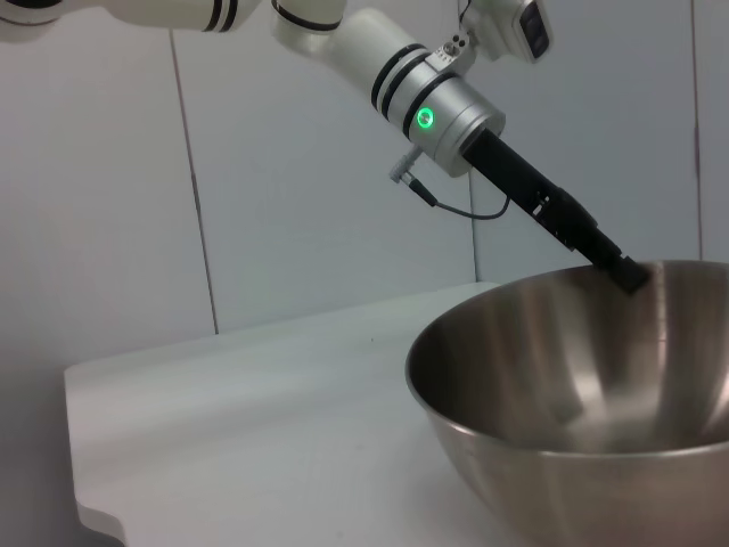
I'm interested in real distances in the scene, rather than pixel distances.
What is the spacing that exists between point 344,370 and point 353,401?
9.1 cm

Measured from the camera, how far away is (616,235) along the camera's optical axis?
0.806m

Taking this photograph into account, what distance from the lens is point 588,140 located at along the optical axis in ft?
2.673

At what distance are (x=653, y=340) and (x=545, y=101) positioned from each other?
49.5 centimetres

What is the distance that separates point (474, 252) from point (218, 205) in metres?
0.394

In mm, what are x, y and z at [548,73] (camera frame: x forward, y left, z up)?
(846, -215, 246)

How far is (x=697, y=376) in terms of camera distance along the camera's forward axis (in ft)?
1.371

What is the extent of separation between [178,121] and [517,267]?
493mm

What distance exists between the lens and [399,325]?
0.852m

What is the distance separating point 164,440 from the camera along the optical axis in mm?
553

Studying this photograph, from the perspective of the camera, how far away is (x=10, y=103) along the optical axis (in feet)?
2.532

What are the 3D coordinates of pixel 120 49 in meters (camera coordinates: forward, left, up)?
(0.810, 0.293, 0.263)

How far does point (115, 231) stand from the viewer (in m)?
0.834

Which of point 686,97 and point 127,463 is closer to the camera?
point 127,463

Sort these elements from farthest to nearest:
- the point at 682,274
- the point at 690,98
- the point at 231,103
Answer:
the point at 231,103
the point at 690,98
the point at 682,274

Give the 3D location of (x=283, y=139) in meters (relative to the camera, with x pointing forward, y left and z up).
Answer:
(0.904, 0.117, 0.177)

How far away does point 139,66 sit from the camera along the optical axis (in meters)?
0.821

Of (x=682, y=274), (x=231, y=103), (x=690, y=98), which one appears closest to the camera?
(x=682, y=274)

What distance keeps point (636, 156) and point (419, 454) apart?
17.87 inches

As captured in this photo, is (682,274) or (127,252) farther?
(127,252)

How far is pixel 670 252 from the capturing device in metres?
0.748

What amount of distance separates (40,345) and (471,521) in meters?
0.617

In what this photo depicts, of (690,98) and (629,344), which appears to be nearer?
(629,344)
